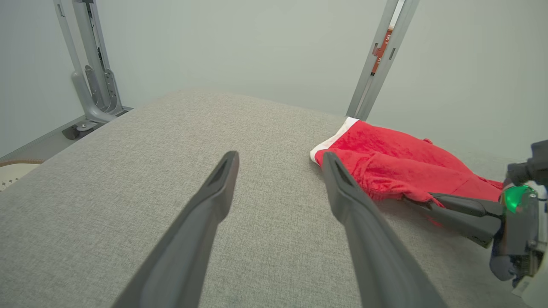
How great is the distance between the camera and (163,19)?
0.724 metres

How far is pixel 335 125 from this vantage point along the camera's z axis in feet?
1.389

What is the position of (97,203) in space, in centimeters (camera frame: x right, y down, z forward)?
(-18.6, 6.1, 21.4)

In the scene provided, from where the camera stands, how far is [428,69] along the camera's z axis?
2.164ft

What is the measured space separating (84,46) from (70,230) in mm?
909

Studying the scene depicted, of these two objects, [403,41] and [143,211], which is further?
[403,41]

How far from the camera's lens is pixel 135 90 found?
35.49 inches

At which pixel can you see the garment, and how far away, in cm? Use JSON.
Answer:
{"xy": [385, 163], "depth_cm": 24.9}

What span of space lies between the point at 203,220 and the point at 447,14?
83.1cm

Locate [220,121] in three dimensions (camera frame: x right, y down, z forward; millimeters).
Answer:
(-94, -45, 369)

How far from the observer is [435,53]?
2.074ft

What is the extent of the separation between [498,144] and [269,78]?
0.891 m

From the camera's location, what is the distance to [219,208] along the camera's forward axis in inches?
3.21

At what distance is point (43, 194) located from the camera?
217 mm

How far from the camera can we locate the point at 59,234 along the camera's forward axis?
18.5 cm

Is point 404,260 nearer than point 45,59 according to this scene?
Yes

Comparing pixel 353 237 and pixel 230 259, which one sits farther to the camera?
pixel 230 259

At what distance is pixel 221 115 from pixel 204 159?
12.7cm
